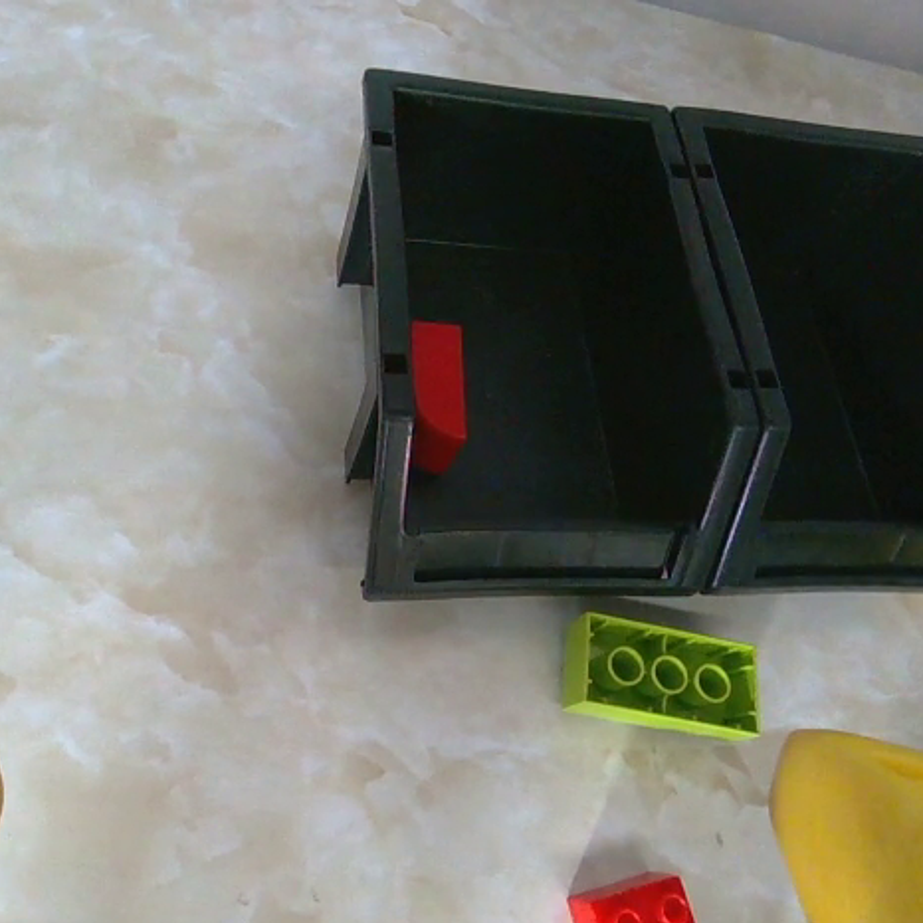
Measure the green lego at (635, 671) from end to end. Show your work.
Real size ≈ 6.7 cm
Edges: (564, 658), (756, 695)
Size in pixels = sqrt((756 - 564)^2 + (695 - 658)^2) = 196 px
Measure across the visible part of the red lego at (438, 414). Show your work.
Real size ≈ 5.6 cm
Edges: (437, 323), (440, 473)
Size in pixels = sqrt((440 - 437)^2 + (473 - 323)^2) = 150 px
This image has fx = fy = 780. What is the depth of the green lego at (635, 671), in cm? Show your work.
Distance from the camera = focal length * real size / size in pixels = 780 * 6.7 / 196 = 26.7 cm
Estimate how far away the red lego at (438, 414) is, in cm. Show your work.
Distance from the camera = focal length * real size / size in pixels = 780 * 5.6 / 150 = 29.1 cm
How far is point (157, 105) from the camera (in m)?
0.355
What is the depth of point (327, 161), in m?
0.360
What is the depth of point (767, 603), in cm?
30.8
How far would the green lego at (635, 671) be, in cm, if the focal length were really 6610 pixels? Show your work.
Distance from the camera = focal length * real size / size in pixels = 6610 * 6.7 / 196 = 226.0 cm
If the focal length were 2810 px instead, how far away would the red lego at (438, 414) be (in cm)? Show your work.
Distance from the camera = focal length * real size / size in pixels = 2810 * 5.6 / 150 = 104.9 cm
